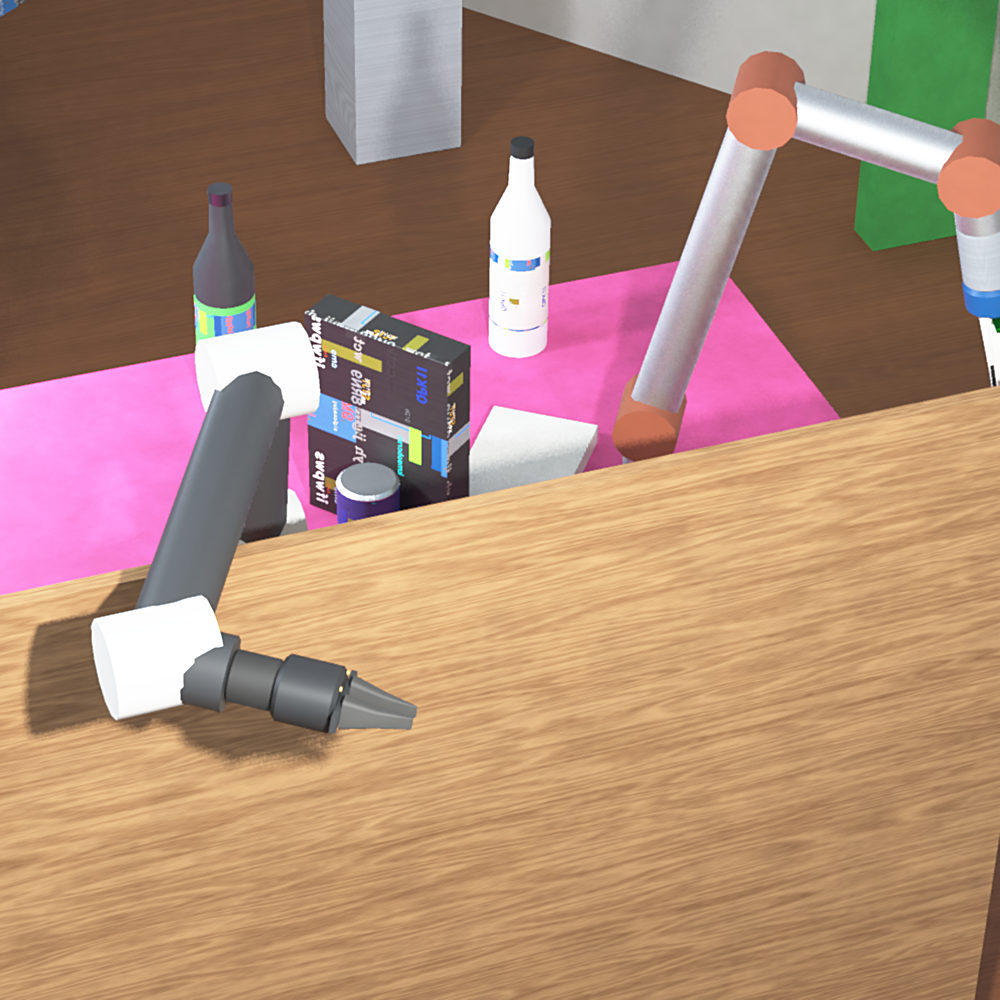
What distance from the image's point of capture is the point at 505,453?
3818 millimetres

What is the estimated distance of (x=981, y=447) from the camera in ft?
11.046

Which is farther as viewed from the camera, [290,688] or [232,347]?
[232,347]

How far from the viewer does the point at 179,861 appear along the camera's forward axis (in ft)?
10.824

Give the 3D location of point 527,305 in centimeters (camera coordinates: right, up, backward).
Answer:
(3.5, 25.1, -398.6)

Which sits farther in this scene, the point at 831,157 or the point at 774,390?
the point at 831,157

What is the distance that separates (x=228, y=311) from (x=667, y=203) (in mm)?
2287

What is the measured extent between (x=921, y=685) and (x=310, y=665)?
92.7 cm

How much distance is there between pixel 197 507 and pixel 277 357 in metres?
0.232

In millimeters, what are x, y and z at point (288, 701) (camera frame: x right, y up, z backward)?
(-198, -188, -2886)

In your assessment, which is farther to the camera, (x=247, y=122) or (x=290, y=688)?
(x=247, y=122)

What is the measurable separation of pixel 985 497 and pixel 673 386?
1.296 feet

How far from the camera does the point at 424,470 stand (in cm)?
363.0

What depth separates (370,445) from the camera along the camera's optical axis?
12.000 ft

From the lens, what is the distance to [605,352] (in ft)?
13.272

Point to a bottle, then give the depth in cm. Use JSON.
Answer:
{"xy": [519, 261], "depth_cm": 394.4}

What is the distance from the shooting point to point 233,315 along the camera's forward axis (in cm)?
385.1

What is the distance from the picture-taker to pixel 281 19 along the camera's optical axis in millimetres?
6584
